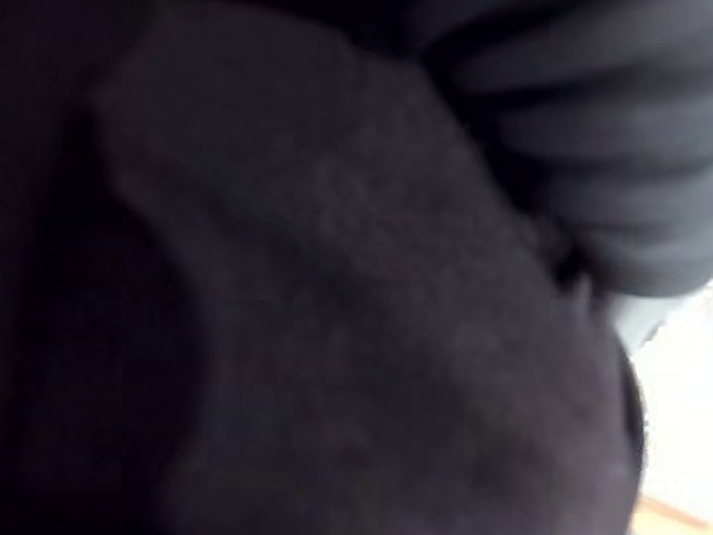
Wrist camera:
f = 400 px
### what is distance of the surface at x=311, y=364 to the camera
Write numbers in words.
three inches

### Is the separation between the surface at x=517, y=504 and the camera under 6 inches? (Y/N)
Y

### Measure how far the surface at x=345, y=467 and the surface at x=442, y=379 are from each other. Write numbers in words.
one inch

### Using depth, how far is the surface at x=209, y=452 from the surface at x=480, y=490? Write numbers in words.
two inches

### Camera distance of the surface at x=224, y=341? Write numbers in words.
three inches

### Please tell me the depth of the surface at x=480, y=490 as seen from the camera. Write numbers in words.
three inches

### What's the z-distance of the surface at x=345, y=467 from the camera? Write numbers in words.
three inches

